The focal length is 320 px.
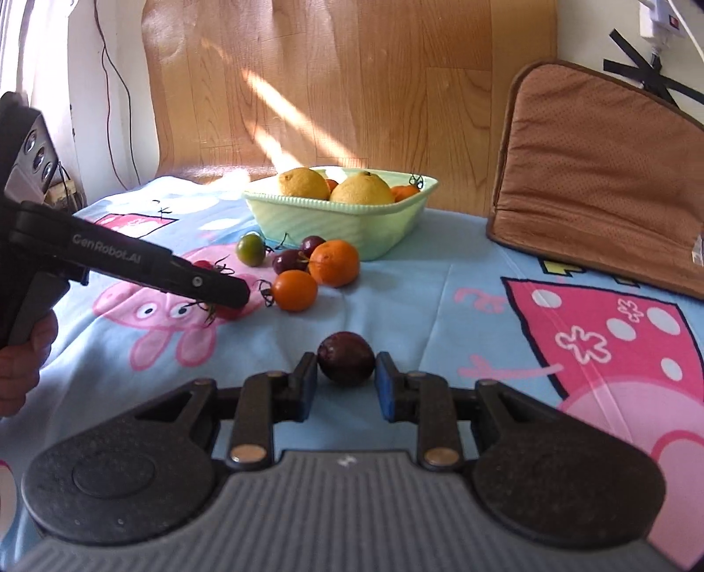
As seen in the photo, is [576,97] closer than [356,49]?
Yes

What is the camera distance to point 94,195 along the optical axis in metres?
0.62

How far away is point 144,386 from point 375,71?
451 millimetres

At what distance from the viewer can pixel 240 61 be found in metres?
0.46

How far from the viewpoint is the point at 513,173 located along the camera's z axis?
385mm

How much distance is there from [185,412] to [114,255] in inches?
3.34

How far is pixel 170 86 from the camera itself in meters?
0.53

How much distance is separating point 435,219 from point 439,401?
341 millimetres

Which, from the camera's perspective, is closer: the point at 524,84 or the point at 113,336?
the point at 113,336

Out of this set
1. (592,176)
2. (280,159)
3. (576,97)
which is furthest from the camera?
(280,159)

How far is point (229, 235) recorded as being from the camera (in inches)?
13.69

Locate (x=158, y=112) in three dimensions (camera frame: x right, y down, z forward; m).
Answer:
(-0.416, -0.382, 0.580)

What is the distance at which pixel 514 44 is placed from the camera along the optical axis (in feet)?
0.95

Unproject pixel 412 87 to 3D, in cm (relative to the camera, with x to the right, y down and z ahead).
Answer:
(9.5, -26.7, 38.6)

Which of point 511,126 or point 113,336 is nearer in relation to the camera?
point 113,336

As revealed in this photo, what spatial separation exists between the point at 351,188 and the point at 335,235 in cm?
5.9

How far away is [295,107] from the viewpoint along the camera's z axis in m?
0.47

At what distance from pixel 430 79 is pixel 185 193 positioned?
1.448 feet

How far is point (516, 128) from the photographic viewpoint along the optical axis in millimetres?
353

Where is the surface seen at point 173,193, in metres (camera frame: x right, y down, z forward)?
(-0.307, -0.159, 0.519)

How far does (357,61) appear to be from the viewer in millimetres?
387

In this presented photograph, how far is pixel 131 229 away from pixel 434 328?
415 millimetres

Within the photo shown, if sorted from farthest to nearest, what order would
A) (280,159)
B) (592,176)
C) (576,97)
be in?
(280,159), (592,176), (576,97)
